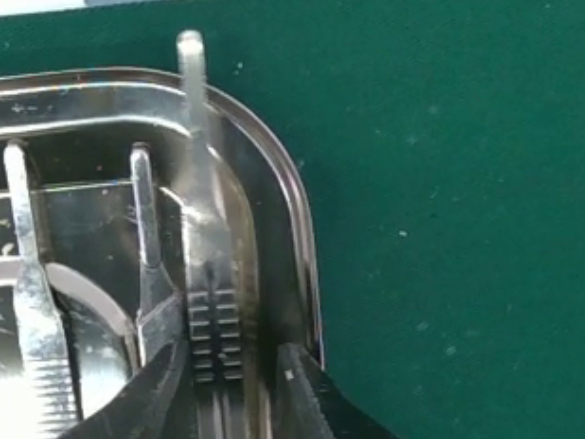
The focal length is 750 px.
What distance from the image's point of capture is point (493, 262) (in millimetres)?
155

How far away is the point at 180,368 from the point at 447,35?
0.081 m

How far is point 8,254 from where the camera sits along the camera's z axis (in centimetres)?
14.5

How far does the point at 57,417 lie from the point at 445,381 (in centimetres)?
8.2

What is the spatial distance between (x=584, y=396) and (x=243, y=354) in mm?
75

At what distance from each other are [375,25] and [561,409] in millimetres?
90

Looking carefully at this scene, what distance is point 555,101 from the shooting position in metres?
0.151

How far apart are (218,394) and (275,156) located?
1.93 inches

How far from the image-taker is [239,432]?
0.149 m

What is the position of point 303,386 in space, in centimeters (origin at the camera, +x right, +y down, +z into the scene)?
(0.2, 2.7, 11.8)

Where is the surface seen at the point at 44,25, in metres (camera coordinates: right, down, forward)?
(-0.047, -0.037, 0.142)

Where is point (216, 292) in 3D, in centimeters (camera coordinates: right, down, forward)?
(-1.5, 1.4, 14.4)

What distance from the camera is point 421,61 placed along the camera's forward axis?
148 millimetres

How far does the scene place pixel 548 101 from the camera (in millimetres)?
151

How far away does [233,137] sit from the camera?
14.2cm

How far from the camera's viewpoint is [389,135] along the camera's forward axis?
14.9 cm

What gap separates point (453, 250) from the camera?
15.4 centimetres

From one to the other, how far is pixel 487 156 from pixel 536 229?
0.061ft
